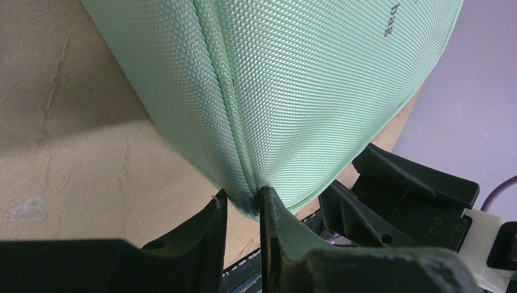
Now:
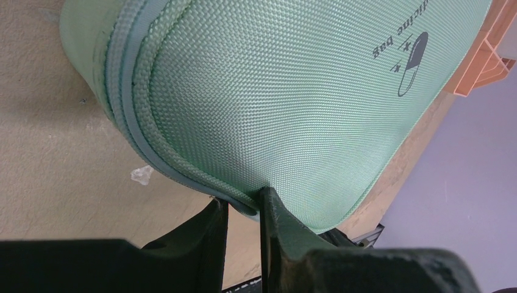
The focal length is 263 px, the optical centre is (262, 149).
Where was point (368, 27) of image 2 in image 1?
out of view
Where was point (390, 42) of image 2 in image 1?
out of view
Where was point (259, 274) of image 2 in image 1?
[257, 247]
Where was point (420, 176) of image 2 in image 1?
[430, 99]
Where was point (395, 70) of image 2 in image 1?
out of view
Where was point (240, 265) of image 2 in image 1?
[229, 248]
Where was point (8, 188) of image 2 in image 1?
out of view
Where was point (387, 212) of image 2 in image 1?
[396, 145]
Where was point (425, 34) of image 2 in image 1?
out of view
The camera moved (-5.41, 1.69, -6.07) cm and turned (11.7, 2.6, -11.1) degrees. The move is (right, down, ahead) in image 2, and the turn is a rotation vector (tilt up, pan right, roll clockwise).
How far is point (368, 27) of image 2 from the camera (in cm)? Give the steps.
In image 1: out of view, so can't triangulate
Depth ≈ 12.6 cm
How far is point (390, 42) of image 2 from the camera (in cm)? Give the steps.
In image 1: out of view, so can't triangulate
Depth ≈ 14.4 cm
